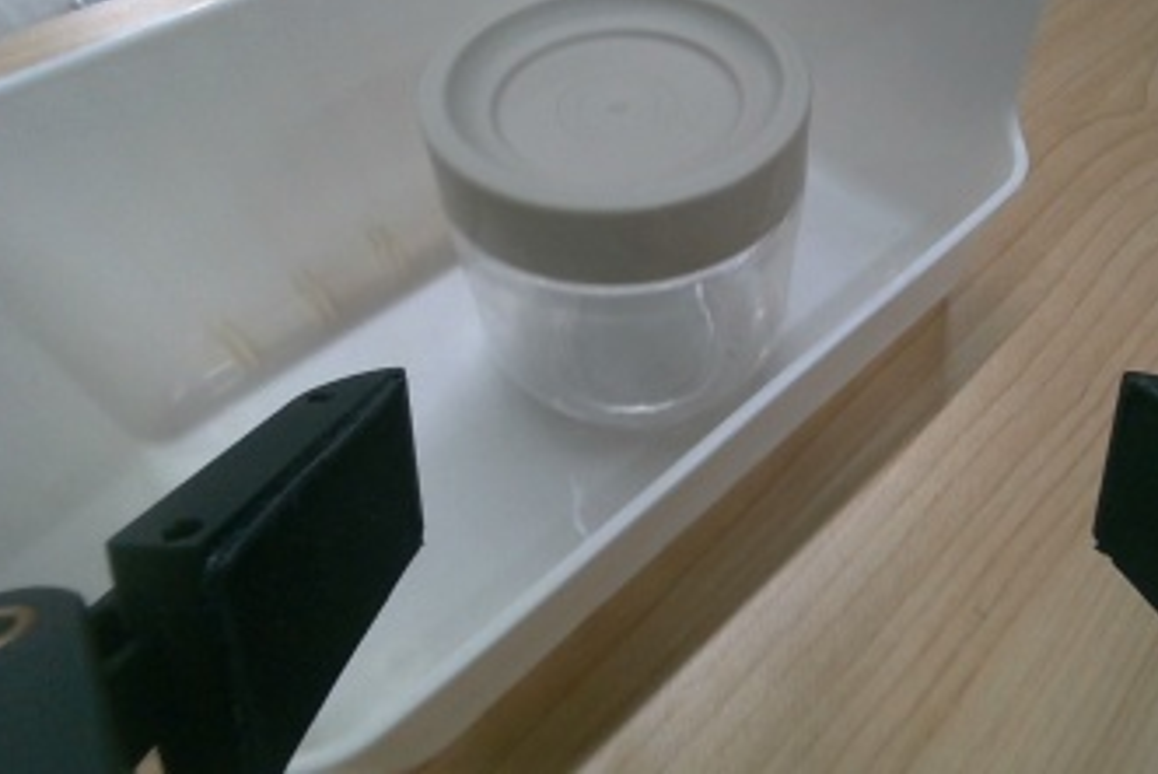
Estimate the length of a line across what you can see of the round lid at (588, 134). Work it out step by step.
True span ≈ 7.2 cm
Edges: (425, 134), (802, 134)
Span in pixels = 802 - 425 = 377 px
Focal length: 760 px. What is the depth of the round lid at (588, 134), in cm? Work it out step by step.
Depth = focal length × true span / span in pixels = 760 × 7.2 / 377 = 14.5 cm
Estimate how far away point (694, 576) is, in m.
0.185
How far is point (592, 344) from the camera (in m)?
0.184
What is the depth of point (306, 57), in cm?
18.8
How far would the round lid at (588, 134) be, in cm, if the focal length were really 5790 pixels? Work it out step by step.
Depth = focal length × true span / span in pixels = 5790 × 7.2 / 377 = 110.6 cm
